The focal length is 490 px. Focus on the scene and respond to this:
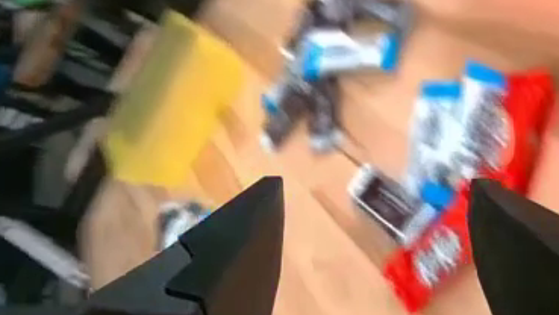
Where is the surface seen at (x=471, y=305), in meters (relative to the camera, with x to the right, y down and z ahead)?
(0.096, 0.073, 0.238)

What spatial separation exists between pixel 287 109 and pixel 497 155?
170mm

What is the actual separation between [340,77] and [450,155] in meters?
0.106

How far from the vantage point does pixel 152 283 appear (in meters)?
0.065

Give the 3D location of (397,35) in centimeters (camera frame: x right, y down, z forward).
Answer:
(7.7, -8.0, 30.9)

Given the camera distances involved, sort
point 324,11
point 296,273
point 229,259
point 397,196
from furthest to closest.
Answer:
point 324,11, point 296,273, point 397,196, point 229,259

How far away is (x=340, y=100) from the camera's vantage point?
1.095ft

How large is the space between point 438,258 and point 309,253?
92 millimetres

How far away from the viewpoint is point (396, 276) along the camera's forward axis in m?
0.273

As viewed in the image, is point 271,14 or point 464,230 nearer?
point 464,230

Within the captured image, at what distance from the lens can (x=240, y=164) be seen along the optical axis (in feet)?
1.305

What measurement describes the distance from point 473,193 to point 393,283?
18.4 cm

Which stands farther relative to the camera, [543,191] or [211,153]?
[211,153]

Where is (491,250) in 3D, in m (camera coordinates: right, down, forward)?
(0.041, 0.018, 0.092)

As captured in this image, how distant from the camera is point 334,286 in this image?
0.302m

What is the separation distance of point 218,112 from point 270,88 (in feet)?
0.214

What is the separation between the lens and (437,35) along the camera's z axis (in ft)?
0.941

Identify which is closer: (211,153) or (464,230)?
(464,230)

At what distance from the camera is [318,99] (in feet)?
1.146

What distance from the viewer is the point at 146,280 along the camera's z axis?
0.066 m

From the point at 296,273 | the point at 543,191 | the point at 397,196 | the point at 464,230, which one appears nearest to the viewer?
the point at 543,191

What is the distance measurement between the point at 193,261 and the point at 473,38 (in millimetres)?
247

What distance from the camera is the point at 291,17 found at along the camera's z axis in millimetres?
394
